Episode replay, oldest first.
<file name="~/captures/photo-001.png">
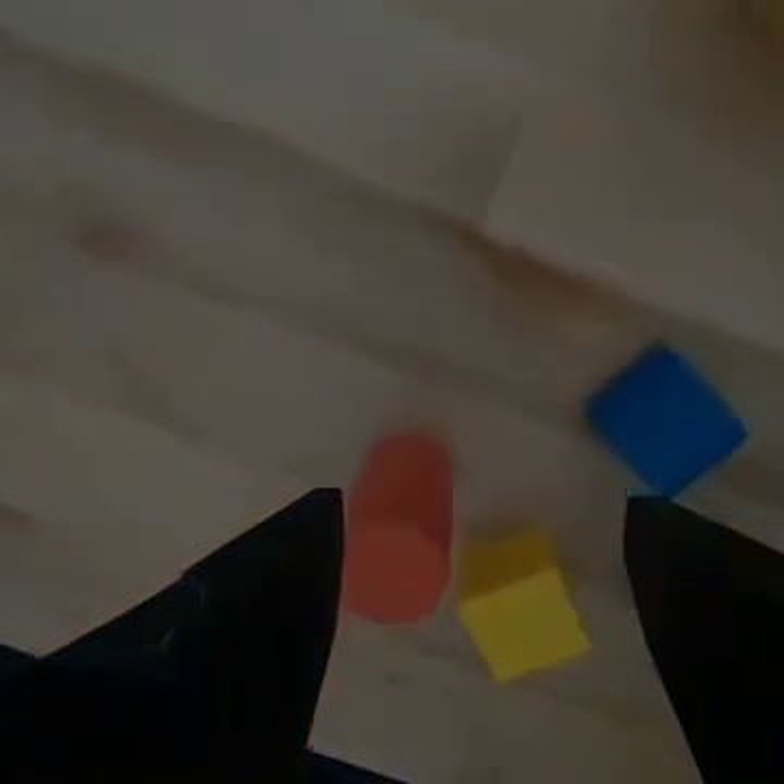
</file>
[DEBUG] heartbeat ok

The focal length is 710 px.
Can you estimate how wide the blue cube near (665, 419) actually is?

approximately 3.8 cm

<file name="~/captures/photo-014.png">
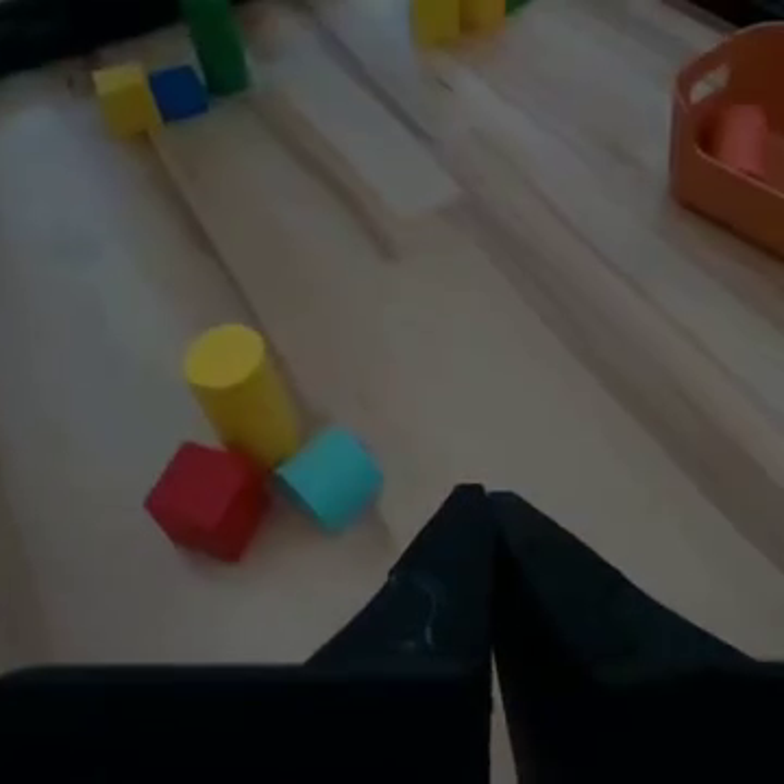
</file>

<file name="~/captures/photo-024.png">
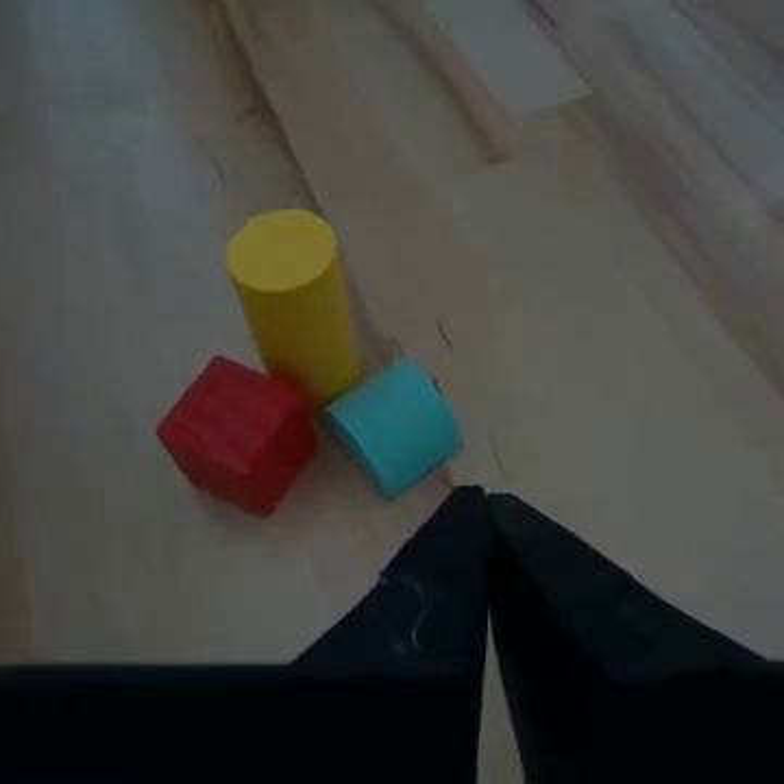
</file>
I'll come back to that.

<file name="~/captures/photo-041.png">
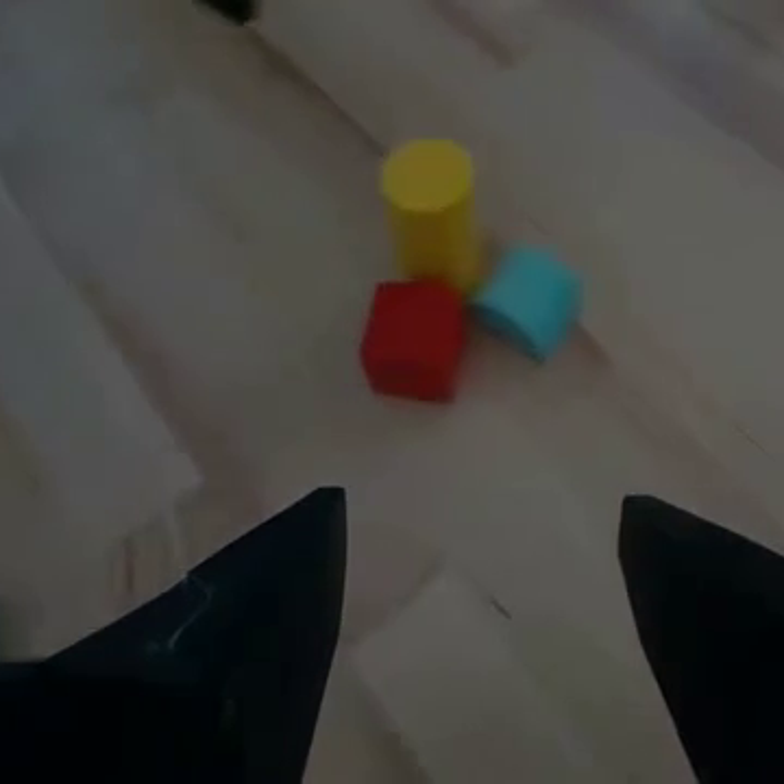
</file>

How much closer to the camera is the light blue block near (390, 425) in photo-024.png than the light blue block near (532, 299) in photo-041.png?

4.2 cm

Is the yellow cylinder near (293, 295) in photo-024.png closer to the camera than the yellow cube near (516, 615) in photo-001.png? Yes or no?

yes

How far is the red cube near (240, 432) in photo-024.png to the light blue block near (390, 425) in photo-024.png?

approximately 4.3 cm

